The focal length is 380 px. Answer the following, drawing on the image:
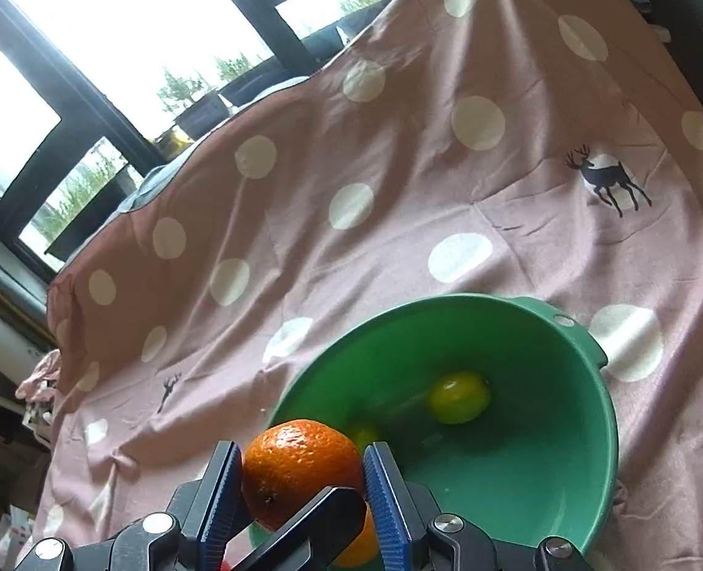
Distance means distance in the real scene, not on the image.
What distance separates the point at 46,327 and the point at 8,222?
1.527 feet

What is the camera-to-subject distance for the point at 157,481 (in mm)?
353

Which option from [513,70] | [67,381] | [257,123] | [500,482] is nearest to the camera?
[500,482]

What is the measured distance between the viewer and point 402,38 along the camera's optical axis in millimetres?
467

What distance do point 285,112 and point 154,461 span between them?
0.525 meters

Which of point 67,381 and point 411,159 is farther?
point 67,381

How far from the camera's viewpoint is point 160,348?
55.9 cm

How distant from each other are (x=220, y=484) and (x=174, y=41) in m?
1.353

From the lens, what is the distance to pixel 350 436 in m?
0.252

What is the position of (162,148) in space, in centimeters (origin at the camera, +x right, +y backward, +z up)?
(-62.6, -114.9, 50.2)

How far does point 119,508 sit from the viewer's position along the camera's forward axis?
1.077 ft

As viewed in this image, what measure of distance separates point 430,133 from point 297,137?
0.648 ft

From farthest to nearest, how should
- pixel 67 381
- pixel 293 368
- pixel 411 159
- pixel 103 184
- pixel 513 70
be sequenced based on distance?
pixel 103 184, pixel 67 381, pixel 411 159, pixel 513 70, pixel 293 368

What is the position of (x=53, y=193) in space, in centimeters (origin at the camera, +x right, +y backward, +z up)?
(-108.2, -108.2, 40.7)

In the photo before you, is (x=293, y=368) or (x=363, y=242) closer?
(x=293, y=368)

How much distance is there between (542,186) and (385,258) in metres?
0.200

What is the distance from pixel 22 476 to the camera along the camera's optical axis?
1.380m

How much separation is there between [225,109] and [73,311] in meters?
0.885

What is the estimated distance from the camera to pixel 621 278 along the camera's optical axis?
26.8cm

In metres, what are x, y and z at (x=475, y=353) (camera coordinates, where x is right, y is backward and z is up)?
(0.084, -0.242, -0.043)

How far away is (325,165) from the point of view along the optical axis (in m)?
0.524

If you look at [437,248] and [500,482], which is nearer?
[500,482]

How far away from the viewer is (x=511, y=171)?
403 millimetres
